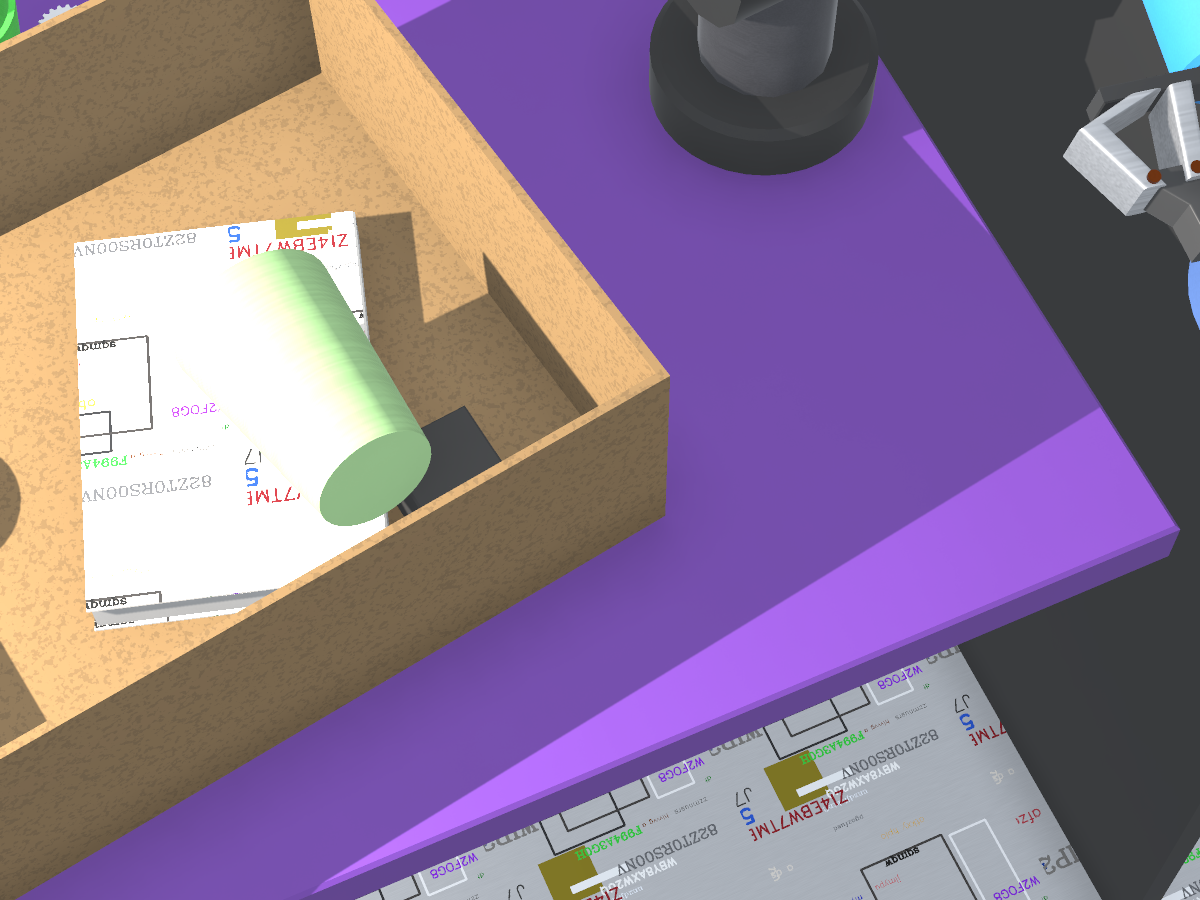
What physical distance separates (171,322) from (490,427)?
152 mm

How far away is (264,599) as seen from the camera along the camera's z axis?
895 mm

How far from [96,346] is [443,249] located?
16.7 cm

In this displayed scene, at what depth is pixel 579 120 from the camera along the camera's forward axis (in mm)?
1153

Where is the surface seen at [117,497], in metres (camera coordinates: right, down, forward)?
(-0.210, 0.021, 1.028)

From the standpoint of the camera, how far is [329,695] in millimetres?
987

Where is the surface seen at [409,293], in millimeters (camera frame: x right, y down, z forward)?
(-89, -73, 1101)

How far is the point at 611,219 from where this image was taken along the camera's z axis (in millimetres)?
1125

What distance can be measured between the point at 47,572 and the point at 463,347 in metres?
0.212

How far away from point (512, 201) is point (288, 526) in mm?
170

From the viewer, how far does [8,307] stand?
3.607ft

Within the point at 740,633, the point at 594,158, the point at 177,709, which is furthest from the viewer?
the point at 594,158

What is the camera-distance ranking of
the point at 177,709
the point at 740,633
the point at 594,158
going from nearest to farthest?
the point at 177,709 < the point at 740,633 < the point at 594,158

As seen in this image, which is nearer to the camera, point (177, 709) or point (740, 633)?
point (177, 709)

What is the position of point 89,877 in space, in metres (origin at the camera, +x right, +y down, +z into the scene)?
(-0.209, 0.175, 0.967)

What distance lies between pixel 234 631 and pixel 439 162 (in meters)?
0.268

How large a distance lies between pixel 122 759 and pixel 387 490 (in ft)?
0.512

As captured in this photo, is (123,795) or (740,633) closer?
(123,795)

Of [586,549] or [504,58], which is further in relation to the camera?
[504,58]

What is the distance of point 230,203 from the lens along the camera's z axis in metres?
1.127

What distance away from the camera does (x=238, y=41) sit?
1.111m

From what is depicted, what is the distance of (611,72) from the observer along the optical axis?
3.831 feet

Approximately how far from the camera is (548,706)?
1.003 metres
